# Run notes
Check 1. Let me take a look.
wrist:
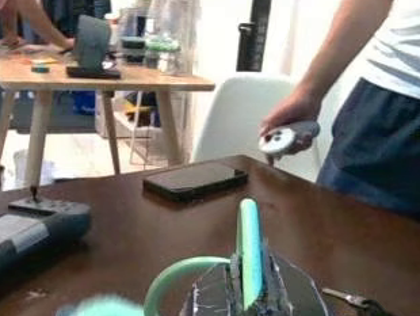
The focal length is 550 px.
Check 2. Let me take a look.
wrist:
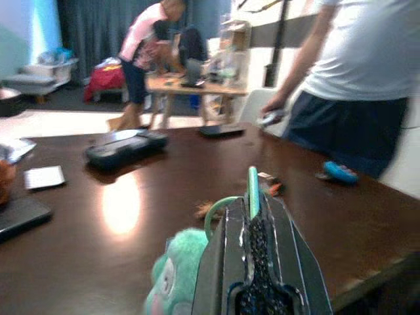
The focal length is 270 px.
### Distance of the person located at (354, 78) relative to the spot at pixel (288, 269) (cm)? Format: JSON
{"value_cm": 90.2}

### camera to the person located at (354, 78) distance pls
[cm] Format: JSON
{"value_cm": 82.4}

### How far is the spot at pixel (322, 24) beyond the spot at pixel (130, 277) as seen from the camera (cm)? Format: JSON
{"value_cm": 57.0}

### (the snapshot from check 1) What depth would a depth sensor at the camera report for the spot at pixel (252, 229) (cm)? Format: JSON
{"value_cm": 10.8}

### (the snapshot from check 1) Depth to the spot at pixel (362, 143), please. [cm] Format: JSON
{"value_cm": 93.8}

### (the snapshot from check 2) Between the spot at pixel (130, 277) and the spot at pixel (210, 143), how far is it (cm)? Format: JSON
{"value_cm": 52.9}

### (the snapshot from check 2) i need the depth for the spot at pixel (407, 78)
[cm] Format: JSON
{"value_cm": 79.0}

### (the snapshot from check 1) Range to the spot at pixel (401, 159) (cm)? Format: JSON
{"value_cm": 91.1}

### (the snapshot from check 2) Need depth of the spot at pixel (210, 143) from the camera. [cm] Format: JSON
{"value_cm": 81.1}

